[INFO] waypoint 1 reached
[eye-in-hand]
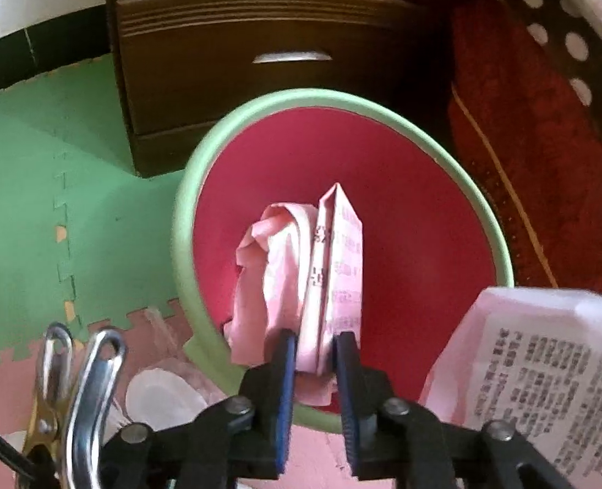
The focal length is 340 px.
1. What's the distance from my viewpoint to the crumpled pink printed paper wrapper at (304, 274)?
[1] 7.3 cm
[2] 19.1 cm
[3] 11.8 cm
3
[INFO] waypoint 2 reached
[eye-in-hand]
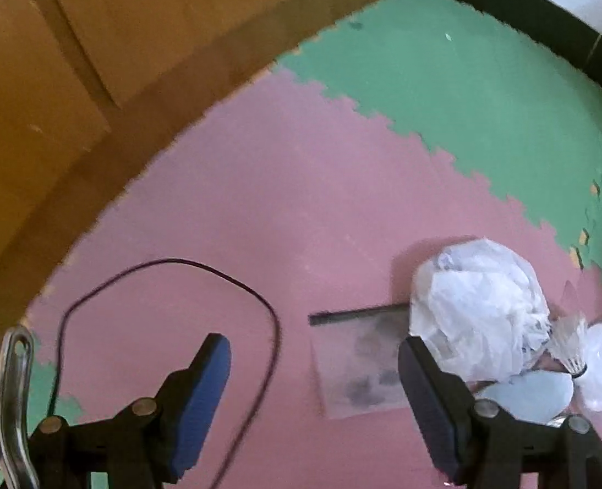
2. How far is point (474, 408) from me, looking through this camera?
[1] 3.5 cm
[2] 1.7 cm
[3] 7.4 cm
3
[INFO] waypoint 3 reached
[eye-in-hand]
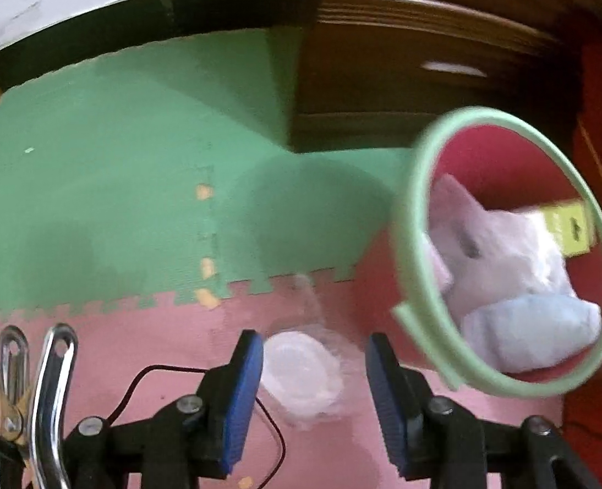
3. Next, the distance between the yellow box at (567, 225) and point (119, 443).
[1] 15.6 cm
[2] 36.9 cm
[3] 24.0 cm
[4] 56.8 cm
2
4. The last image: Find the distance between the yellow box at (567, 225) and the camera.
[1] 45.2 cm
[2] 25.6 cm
2
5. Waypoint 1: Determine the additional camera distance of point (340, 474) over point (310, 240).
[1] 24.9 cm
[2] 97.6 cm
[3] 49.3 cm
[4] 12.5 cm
1
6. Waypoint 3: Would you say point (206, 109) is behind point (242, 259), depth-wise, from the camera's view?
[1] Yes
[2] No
1
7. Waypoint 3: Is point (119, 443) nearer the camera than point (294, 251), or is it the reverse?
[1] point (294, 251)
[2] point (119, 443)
2
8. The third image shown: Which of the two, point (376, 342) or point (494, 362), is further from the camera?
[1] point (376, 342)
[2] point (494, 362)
2
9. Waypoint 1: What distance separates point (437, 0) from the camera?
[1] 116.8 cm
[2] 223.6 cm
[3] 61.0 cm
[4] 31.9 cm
4
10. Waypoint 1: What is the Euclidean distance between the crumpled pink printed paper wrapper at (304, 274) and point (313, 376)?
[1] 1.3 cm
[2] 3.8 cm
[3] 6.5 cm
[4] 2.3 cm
2
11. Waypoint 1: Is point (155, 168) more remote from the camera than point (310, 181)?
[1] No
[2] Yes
2
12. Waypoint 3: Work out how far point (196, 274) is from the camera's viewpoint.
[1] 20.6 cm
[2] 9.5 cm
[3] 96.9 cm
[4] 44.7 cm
4
